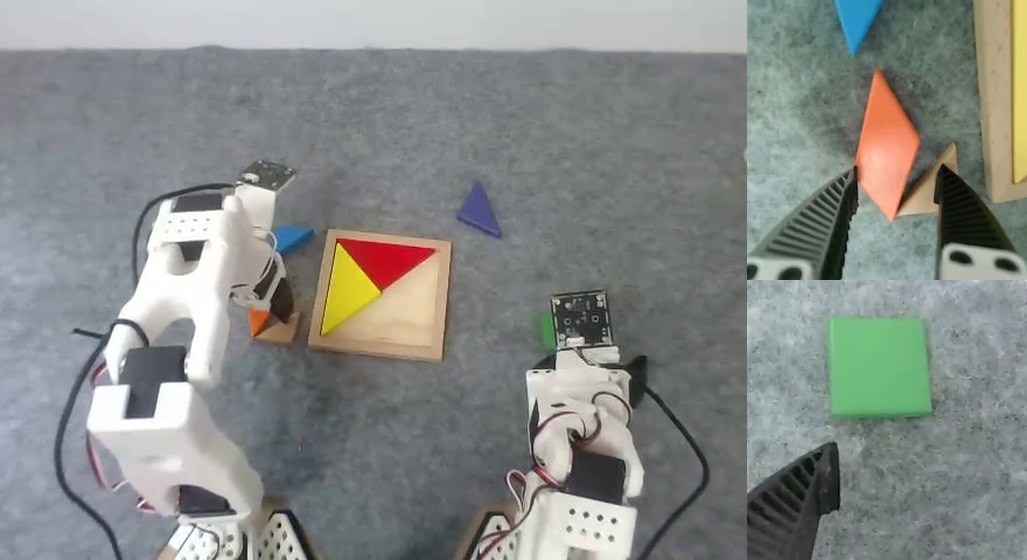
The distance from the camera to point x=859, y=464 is 15.8 centimeters.
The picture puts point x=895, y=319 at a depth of 16.2 centimeters.
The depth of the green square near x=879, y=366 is 15.7 centimeters.
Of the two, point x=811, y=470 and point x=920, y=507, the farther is point x=920, y=507.
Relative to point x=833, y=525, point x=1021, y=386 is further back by 2.6 centimeters.
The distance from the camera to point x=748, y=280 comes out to 16.1 centimeters.
